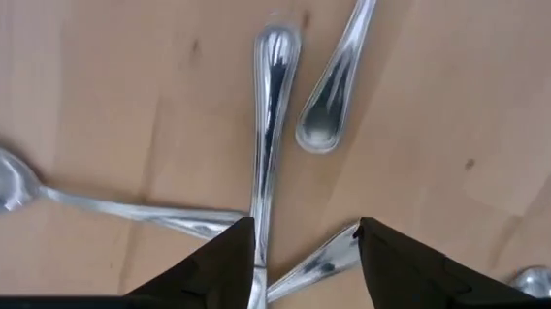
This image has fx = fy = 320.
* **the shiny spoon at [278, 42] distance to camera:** 13.6 centimetres
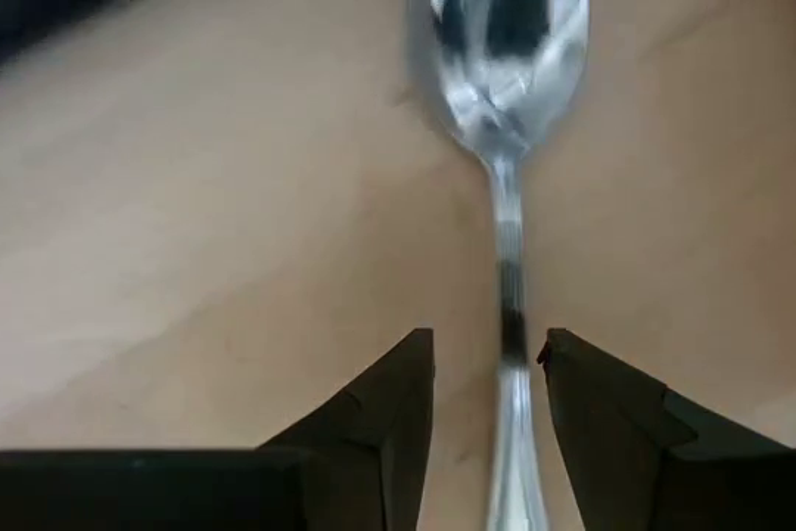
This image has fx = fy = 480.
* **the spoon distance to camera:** 10.4 centimetres
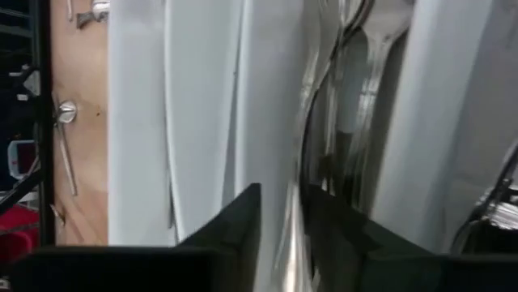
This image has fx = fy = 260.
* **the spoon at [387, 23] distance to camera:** 7.7 centimetres
